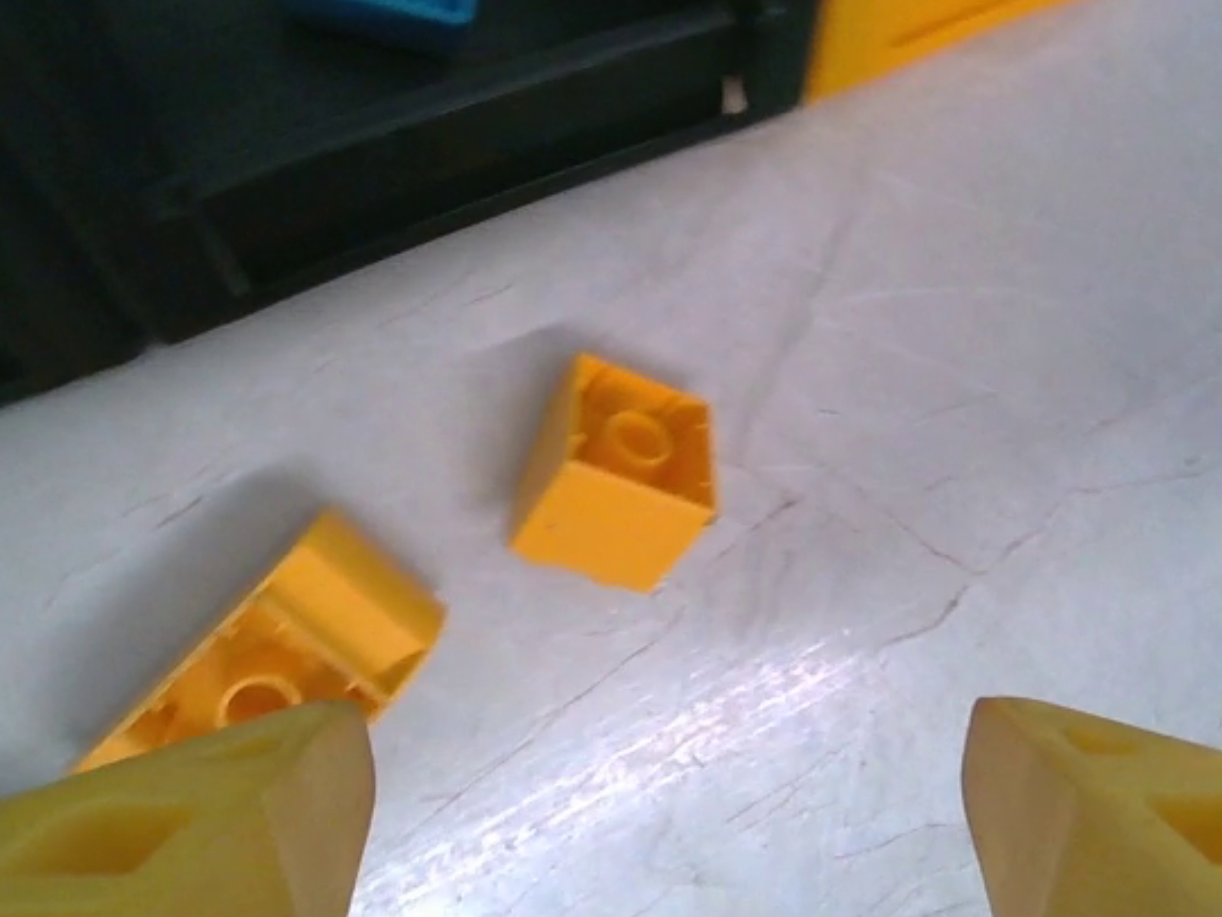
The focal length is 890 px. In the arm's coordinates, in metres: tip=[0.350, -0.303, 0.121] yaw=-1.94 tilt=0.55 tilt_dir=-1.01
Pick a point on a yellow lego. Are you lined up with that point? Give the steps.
Yellow lego: at (618, 490)
Going straight down, the gripper lands at: (499, 574)
Offset right in the picture: about 0.016 m
Offset up in the picture: about 0.019 m
Picture right, in the arm's axes = (cos(yaw), sin(yaw)) = (cos(-1.94), sin(-1.94)) = (-0.361, -0.933)
Picture up, in the arm's axes = (-sin(yaw), cos(yaw)) = (0.933, -0.361)
Move = offset right * picture right + offset up * picture up = 0.016 * (-0.361, -0.933) + 0.019 * (0.933, -0.361) = (0.012, -0.022) m
Goal = tip + move = (0.350, -0.303) + (0.012, -0.022) = (0.362, -0.325) m
Distance to move = sqrt(0.012^2 + (-0.022)^2) = 0.025 m
Lined up (within 0.02 m)? 0.025 >= 0.02, so no
